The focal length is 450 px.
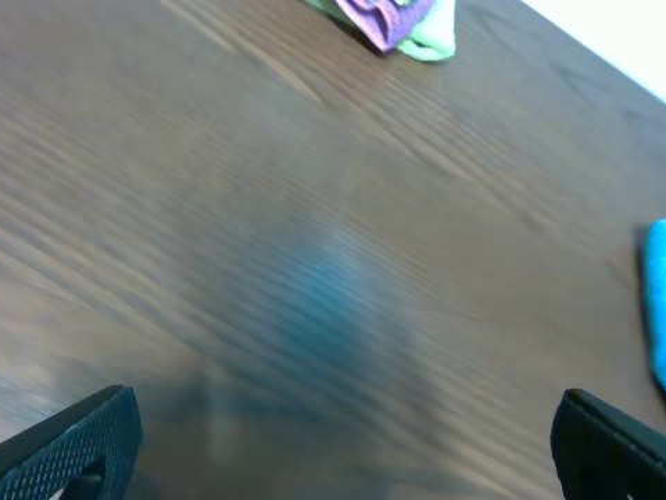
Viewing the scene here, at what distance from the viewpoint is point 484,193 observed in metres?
0.315

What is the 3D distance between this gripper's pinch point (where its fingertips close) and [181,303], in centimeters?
12.1

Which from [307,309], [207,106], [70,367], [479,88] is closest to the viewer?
[70,367]

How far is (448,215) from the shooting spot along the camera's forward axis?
29.0 cm

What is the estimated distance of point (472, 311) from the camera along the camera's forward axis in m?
0.258

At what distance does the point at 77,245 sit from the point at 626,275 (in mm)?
364

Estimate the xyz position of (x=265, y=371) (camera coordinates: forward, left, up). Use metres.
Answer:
(0.196, 0.029, -0.053)

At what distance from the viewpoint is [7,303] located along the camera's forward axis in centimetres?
17.0

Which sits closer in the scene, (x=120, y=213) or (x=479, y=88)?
(x=120, y=213)

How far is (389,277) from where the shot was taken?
0.247 m

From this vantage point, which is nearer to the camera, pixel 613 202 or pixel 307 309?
pixel 307 309

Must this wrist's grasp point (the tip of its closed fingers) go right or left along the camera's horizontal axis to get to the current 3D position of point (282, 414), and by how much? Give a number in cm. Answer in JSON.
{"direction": "left", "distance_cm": 2.2}

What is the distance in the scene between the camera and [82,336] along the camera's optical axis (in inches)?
6.89

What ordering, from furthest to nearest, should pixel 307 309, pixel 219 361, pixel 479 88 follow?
pixel 479 88 > pixel 307 309 > pixel 219 361

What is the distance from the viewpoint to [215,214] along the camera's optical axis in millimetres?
223

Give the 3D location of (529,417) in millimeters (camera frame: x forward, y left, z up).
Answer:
(239, -106, -90)

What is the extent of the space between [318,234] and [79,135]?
0.124 meters

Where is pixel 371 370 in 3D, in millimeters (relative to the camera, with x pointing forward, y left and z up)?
(216, -18, -58)

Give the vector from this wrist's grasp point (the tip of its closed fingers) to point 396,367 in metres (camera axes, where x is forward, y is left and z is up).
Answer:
(0.127, -0.030, -0.024)

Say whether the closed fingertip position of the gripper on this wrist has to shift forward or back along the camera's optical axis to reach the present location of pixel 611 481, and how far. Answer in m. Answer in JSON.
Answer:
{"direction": "back", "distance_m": 0.021}

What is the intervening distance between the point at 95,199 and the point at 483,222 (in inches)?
9.01

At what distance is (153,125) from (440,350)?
19.0 centimetres

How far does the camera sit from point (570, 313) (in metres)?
0.291

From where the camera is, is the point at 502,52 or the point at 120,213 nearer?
the point at 120,213

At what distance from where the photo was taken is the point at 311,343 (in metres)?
0.210

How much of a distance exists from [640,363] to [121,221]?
32.8 centimetres

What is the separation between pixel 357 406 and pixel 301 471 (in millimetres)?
38
